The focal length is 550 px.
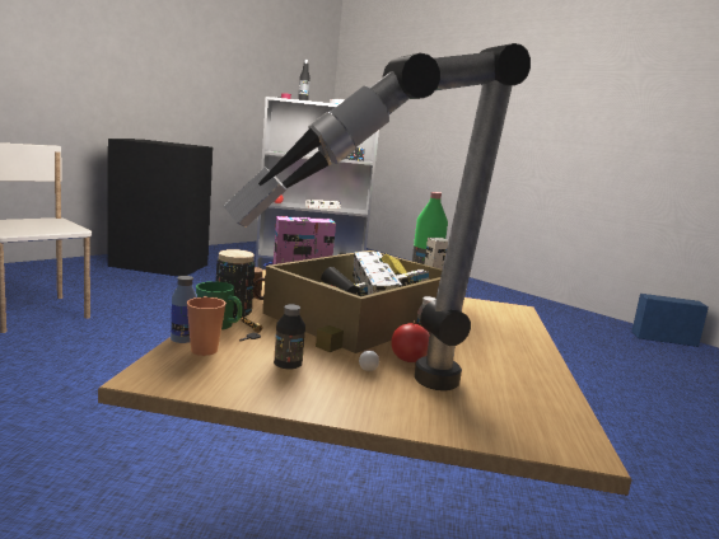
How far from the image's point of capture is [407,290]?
1246 millimetres

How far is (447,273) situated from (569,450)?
0.348 meters

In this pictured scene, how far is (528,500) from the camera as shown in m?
1.743

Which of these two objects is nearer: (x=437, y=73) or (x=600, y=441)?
(x=437, y=73)

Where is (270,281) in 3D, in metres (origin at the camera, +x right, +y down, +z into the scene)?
(-0.212, 0.028, 1.296)

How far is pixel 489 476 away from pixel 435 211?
944mm

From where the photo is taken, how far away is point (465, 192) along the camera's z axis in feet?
3.148

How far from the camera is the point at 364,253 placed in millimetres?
1484

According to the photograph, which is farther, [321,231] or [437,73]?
[321,231]

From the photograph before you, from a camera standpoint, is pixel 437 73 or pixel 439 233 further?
pixel 439 233

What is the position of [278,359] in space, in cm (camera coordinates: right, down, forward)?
(-15.5, 17.0, 104.1)

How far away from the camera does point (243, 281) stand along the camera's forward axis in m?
1.259

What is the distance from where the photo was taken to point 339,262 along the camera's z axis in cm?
149.0

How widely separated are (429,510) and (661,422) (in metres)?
1.298

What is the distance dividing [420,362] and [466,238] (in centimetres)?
25.7

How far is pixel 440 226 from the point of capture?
1.510 metres

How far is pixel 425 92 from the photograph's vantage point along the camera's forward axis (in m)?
0.840

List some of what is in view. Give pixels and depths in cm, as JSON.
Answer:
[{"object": "block", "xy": [253, 198], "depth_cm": 81.9}, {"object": "bottle", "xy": [181, 309], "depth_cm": 108.9}, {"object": "jar", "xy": [238, 276], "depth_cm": 124.9}]
